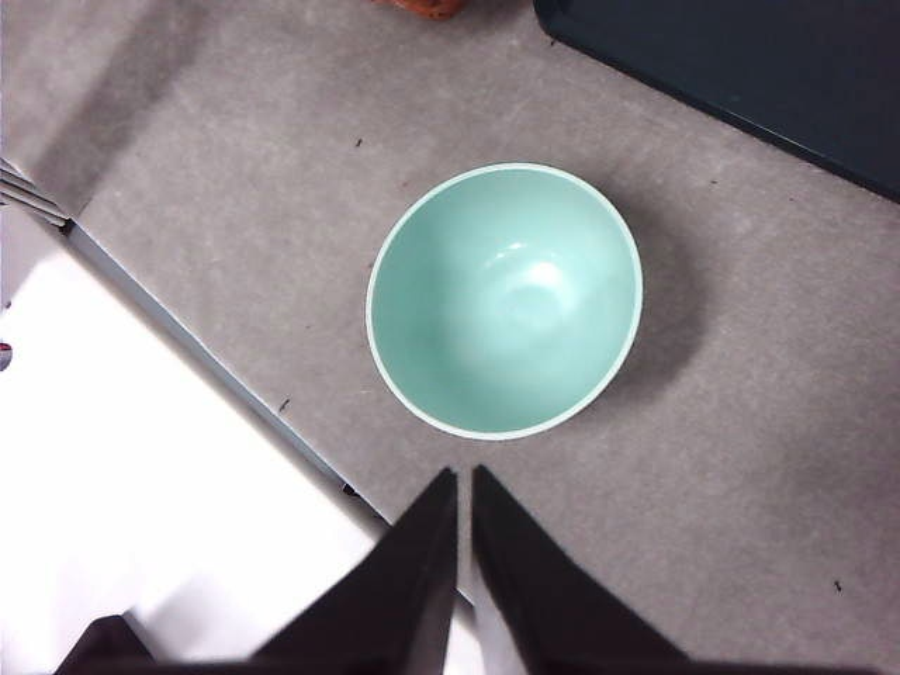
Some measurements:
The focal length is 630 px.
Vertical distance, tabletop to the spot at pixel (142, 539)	0 centimeters.
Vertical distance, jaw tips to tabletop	18 centimeters.
